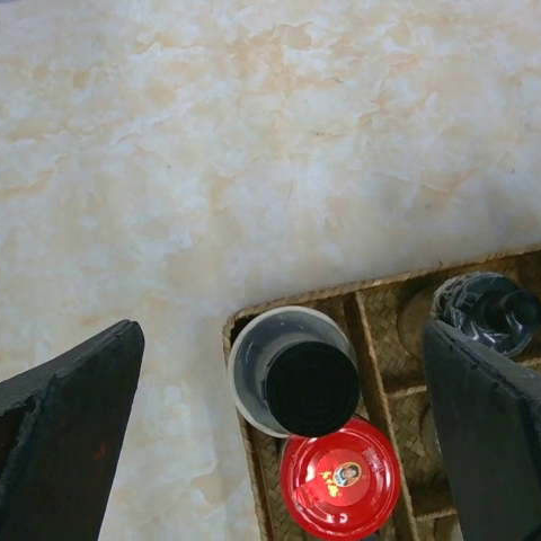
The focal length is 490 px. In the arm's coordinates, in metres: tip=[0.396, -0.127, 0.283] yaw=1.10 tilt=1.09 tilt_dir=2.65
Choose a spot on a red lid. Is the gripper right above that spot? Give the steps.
Red lid: at (339, 479)
Spot straight below the gripper: (278, 338)
Error right in the picture ≈ 0.036 m
Error up in the picture ≈ -0.067 m
Picture right, in the arm's axes = (cos(yaw), sin(yaw)) = (cos(1.10), sin(1.10)) = (0.454, 0.891)
Picture up, in the arm's axes = (-sin(yaw), cos(yaw)) = (-0.891, 0.454)
Move = error right · picture right + error up · picture up = 0.036 · (0.454, 0.891) + (-0.067) · (-0.891, 0.454) = (0.076, 0.002) m
New position = tip + move = (0.396, -0.127) + (0.076, 0.002) = (0.472, -0.125) m
Distance to move = √(0.076² + 0.002²) = 0.076 m
Lined up (within 0.02 m)? 0.076 ≥ 0.02, so no
